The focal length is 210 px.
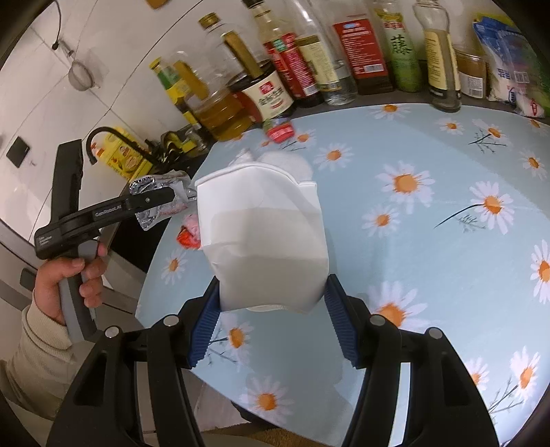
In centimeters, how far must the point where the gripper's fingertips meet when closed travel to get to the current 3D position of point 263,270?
2.5

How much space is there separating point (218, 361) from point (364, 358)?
0.187 m

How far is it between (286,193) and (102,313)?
925mm

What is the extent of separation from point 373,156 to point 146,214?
0.929ft

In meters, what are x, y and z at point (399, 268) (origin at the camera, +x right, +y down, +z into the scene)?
(0.108, 0.034, 0.154)

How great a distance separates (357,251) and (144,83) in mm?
698

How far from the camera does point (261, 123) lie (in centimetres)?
37.2

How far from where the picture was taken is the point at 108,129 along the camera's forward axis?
0.462 m

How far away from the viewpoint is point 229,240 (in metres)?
0.112

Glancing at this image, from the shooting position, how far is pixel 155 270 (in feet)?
1.088

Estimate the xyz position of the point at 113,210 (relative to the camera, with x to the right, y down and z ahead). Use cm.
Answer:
(-14.6, -1.6, 15.4)

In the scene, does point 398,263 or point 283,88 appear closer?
point 398,263

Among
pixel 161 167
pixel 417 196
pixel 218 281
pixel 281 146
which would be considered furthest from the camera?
pixel 161 167

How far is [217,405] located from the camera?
3.013 ft

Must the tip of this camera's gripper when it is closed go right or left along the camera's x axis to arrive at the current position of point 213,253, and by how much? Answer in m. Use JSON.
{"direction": "left", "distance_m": 0.033}

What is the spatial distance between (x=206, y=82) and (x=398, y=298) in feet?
1.496

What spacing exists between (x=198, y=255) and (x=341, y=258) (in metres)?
0.198

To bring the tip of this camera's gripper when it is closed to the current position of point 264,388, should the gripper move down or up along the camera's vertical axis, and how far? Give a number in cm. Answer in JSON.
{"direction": "down", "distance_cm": 11.2}

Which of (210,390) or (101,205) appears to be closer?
(101,205)

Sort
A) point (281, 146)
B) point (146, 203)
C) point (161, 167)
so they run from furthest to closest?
point (161, 167), point (281, 146), point (146, 203)

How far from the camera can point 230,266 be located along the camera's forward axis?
0.356 ft

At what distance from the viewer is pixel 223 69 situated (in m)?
0.319

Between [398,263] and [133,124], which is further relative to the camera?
[133,124]

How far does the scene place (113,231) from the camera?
0.604 metres

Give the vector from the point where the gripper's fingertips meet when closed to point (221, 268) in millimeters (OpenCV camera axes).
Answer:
(-28, -15, -20)

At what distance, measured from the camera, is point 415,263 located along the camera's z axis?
14.8 cm

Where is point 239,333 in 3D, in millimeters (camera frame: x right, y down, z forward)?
(-35, 109, 198)
